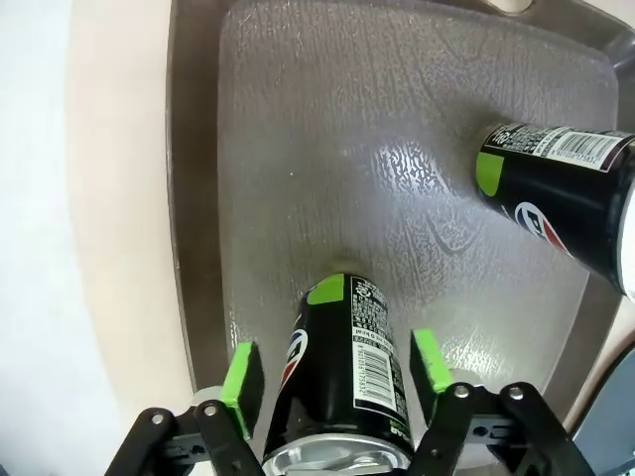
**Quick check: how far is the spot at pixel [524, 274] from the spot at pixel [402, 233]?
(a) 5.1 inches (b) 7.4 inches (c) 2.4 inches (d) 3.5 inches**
d

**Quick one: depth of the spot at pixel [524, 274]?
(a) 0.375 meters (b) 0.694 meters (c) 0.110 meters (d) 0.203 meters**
d

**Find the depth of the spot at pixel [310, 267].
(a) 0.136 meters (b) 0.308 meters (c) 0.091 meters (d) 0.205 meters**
d

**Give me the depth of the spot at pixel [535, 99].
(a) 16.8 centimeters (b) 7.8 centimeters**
a

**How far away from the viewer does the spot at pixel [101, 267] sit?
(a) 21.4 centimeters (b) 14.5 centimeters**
a

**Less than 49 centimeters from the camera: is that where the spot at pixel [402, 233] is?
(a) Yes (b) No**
a

